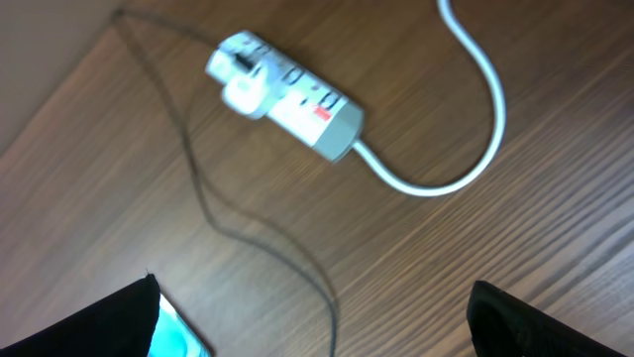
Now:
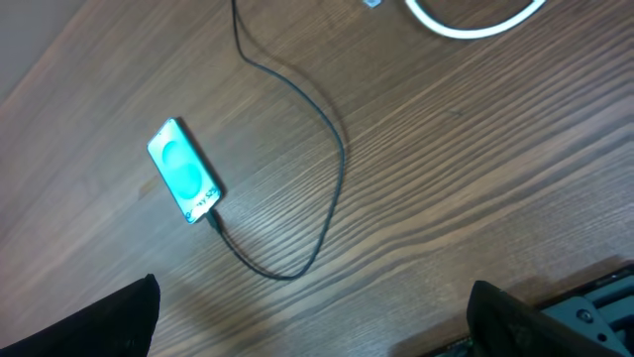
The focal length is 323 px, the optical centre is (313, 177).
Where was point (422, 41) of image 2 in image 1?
[389, 194]
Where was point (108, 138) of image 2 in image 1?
[64, 301]
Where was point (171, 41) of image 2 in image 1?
[125, 192]
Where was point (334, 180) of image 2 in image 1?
[327, 335]
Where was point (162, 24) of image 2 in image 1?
[111, 174]
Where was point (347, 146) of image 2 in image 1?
[334, 299]
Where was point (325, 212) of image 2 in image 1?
out of view
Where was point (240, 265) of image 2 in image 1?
out of view
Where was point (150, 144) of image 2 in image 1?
hidden
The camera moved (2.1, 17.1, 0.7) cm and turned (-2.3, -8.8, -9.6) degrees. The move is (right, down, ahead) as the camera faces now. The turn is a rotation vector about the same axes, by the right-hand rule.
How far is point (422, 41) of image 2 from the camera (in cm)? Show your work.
In image 1: (389, 194)
Lens distortion: small
Without the rotation = (389, 194) rotated by (2.3, 8.8, 9.6) degrees = (440, 199)
Disparity in y = 199 - 41 = 158 px
Pixels from centre = 199 - 177 = 22 px
Depth = (focal length * move down - pixels from centre * move ahead) / disparity = (323 * 17.1 - 22 * 0.7) / 158 = (5523.3 - 15.4) / 158 = 5507.9 / 158 = 34.9 cm
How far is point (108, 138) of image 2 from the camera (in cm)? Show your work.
In image 1: (64, 301)
Lens distortion: small
Without the rotation = (64, 301) rotated by (2.3, 8.8, 9.6) degrees = (124, 241)
Disparity in y = 241 - 138 = 103 px
Pixels from centre = 241 - 177 = 64 px
Depth = (focal length * move down - pixels from centre * move ahead) / disparity = (323 * 17.1 - 64 * 0.7) / 103 = (5523.3 - 44.8) / 103 = 5478.5 / 103 = 53.2 cm
